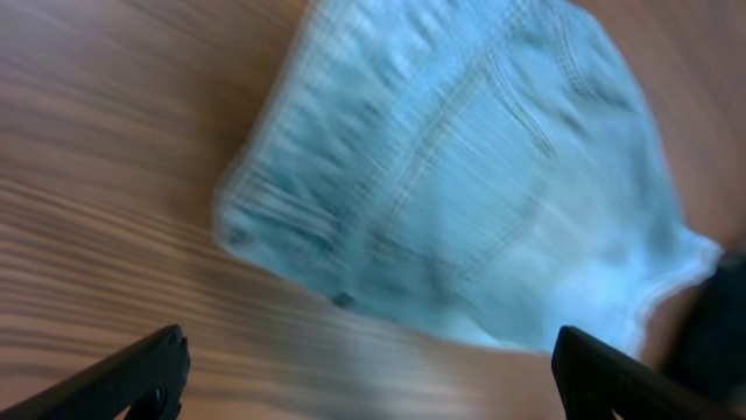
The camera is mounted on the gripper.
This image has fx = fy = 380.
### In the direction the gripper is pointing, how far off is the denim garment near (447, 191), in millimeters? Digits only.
159

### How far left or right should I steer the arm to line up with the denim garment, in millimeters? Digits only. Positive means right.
+48

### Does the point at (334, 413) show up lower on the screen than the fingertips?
yes

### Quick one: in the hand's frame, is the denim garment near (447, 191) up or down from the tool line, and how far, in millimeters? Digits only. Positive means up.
-26

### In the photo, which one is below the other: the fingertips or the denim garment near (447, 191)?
the fingertips

